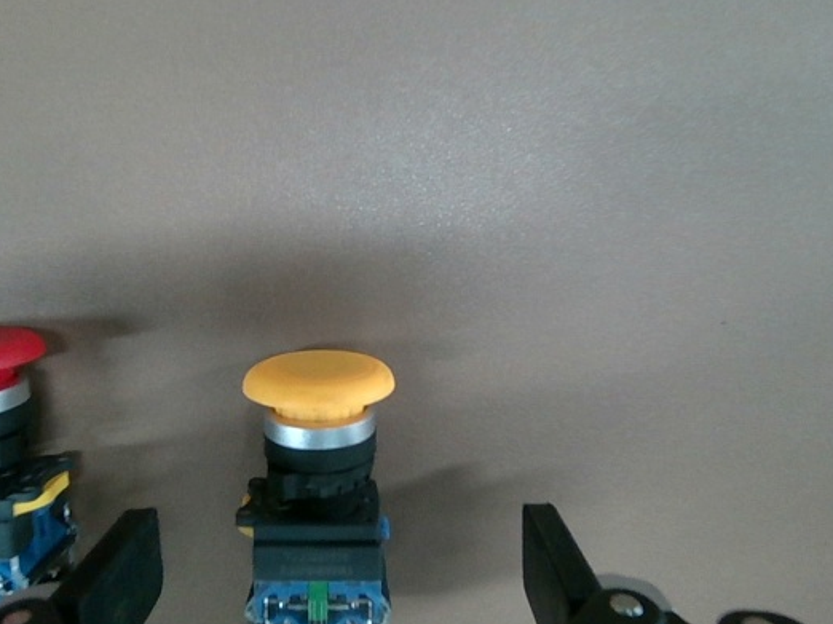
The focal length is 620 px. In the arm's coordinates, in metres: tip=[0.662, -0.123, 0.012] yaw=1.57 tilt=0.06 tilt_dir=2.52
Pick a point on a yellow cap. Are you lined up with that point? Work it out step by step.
Yellow cap: at (318, 380)
Going straight down, the gripper lands at: (341, 517)
Gap right in the image ~ -0.005 m
Gap up in the image ~ 0.037 m
Image right, in the arm's axes = (cos(yaw), sin(yaw)) = (cos(1.57), sin(1.57)) = (0.001, 1.000)
Image up, in the arm's axes = (-sin(yaw), cos(yaw)) = (-1.000, 0.001)
Move = gap right * image right + gap up * image up = -0.005 * (0.001, 1.000) + 0.037 * (-1.000, 0.001) = (-0.037, -0.005) m
Target = tip + move = (0.662, -0.123) + (-0.037, -0.005) = (0.625, -0.128) m
Length of the move = sqrt((-0.037)**2 + (-0.005)**2) = 0.037 m
Lined up (within 0.02 m)? 0.037 >= 0.02, so no
